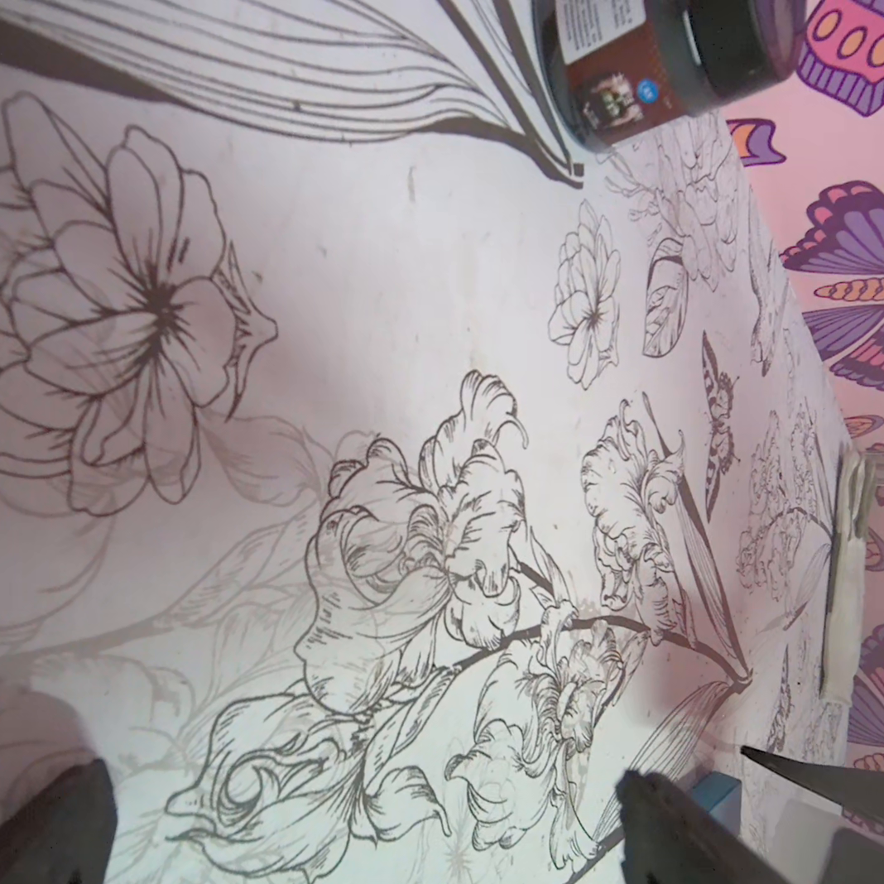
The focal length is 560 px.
> Is the gripper going to be short of the black jar even after moving 34 cm in the direction it points?
no
> The gripper should point straight at the black jar. How far must it move in each in-plane direction? In centimeters, please.
right 8.6 cm; up 12.0 cm
